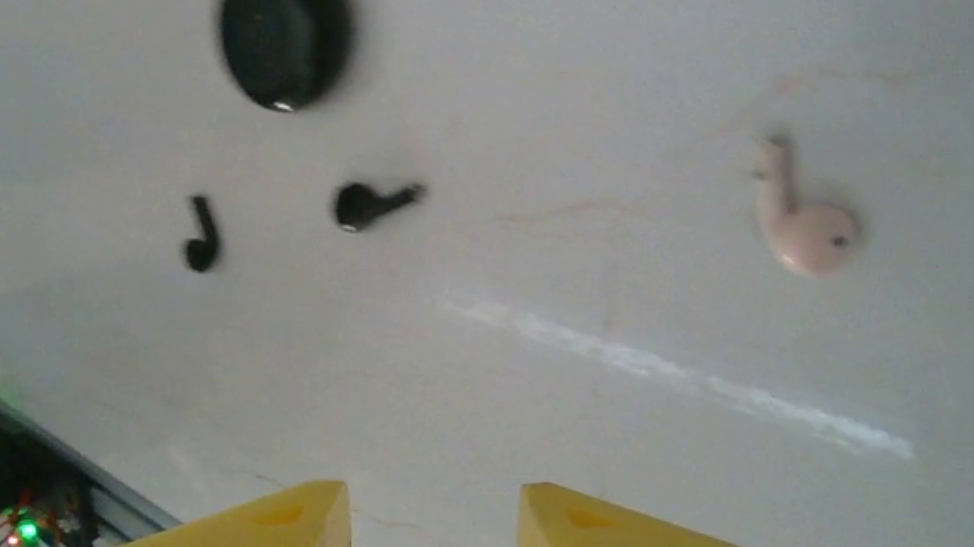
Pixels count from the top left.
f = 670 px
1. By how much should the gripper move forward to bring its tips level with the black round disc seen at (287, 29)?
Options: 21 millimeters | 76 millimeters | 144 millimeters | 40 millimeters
144 millimeters
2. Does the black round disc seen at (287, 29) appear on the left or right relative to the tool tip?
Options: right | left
left
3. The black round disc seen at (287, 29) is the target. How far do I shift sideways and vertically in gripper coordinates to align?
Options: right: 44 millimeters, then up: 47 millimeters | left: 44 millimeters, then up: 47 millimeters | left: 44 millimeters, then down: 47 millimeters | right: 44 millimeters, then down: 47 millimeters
left: 44 millimeters, then up: 47 millimeters
